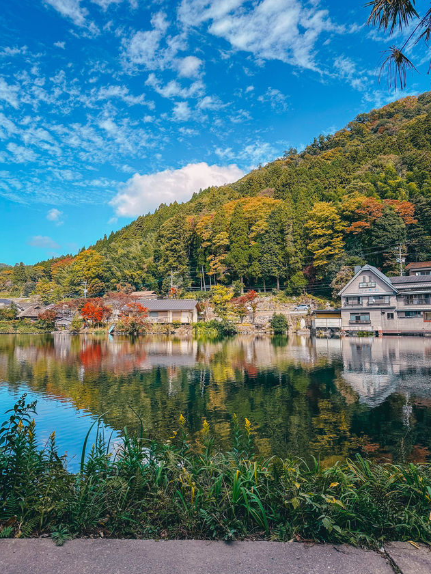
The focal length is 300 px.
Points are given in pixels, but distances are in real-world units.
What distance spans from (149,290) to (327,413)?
4066cm

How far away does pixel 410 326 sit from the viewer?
86.7 ft

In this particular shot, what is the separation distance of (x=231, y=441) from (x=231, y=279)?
3633 cm

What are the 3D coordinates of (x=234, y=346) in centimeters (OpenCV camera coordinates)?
(136, 425, 2174)

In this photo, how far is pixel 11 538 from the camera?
2.23 meters

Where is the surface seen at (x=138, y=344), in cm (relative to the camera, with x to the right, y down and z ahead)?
(-613, 452, 2423)

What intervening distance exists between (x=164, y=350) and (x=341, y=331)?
17372mm

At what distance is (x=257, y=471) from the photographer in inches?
119

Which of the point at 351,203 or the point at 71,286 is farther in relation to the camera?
the point at 71,286

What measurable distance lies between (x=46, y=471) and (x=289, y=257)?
36119mm

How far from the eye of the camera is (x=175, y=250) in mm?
44506

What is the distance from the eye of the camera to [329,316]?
30.4 metres

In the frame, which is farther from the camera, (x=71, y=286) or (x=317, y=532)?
(x=71, y=286)

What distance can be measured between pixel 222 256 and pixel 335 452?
3616 centimetres

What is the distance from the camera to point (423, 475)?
3230 mm

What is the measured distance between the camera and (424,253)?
32.2 metres

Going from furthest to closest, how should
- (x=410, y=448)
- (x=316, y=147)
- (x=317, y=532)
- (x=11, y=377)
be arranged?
(x=316, y=147) → (x=11, y=377) → (x=410, y=448) → (x=317, y=532)

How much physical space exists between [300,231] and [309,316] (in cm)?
1138

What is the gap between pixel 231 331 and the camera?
31647 millimetres

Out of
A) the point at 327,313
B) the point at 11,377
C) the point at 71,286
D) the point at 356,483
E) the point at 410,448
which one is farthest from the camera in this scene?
the point at 71,286

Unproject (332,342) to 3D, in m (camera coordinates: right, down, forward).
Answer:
(9.09, 4.30, 23.59)

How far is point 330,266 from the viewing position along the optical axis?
34.5 m

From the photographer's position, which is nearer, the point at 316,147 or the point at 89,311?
the point at 89,311
